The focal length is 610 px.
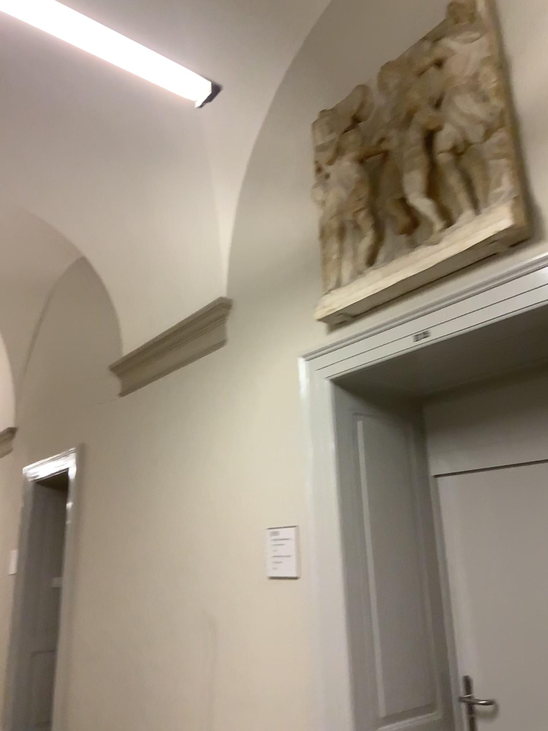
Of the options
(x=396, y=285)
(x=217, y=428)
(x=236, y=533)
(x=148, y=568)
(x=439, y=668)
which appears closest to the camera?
(x=396, y=285)

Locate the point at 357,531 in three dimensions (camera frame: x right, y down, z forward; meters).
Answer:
(0.35, 0.73, 2.57)

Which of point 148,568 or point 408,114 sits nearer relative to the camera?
point 408,114

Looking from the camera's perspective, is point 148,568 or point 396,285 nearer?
point 396,285

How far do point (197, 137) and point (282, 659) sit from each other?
2837 mm

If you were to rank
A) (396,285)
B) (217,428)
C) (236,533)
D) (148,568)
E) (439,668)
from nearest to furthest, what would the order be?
(396,285) < (439,668) < (236,533) < (217,428) < (148,568)

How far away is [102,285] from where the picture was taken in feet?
15.6

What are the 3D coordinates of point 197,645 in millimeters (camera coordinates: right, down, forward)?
(-393, 1490, 3156)

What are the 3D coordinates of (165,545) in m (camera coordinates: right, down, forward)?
(-0.63, 1.11, 3.61)

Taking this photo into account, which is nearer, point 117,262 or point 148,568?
point 148,568

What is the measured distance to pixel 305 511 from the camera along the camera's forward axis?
264 centimetres

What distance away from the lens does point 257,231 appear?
3404 millimetres

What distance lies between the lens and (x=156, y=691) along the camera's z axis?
3455 millimetres

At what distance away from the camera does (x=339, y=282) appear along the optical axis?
8.61 ft

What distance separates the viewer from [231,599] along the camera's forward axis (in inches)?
117

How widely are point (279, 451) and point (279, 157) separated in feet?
5.22

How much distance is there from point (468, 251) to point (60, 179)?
338cm

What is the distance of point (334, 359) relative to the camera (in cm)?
259

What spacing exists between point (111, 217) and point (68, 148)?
0.53 meters

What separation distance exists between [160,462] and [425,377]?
1906 millimetres

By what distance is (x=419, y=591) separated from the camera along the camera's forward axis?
8.84 feet

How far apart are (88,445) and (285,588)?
237 centimetres

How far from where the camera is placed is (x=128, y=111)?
3764mm
